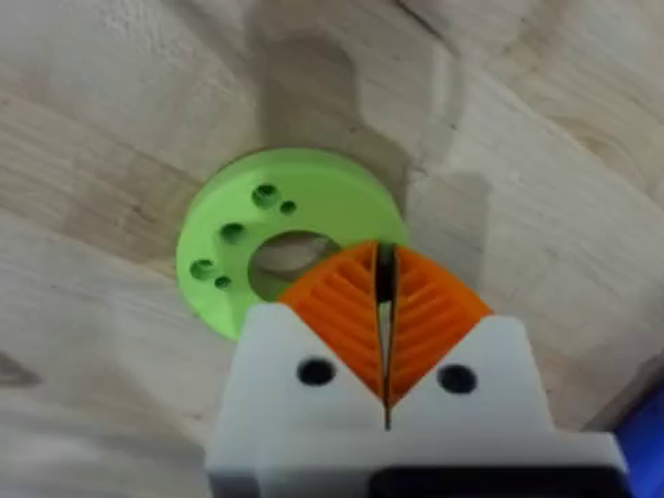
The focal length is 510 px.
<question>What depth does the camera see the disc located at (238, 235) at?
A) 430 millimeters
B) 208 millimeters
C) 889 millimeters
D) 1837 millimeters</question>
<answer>B)</answer>
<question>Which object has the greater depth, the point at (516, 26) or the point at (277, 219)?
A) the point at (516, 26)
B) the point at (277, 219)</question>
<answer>B)</answer>
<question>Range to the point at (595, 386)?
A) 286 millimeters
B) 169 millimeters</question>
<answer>A)</answer>
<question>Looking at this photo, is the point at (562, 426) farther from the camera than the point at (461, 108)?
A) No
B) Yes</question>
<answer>B)</answer>
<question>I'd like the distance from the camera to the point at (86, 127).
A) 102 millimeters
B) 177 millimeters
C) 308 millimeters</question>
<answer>B)</answer>
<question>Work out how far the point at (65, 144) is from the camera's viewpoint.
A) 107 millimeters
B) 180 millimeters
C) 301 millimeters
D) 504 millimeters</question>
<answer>B)</answer>
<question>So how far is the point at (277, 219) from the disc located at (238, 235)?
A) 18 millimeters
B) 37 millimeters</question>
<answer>A)</answer>
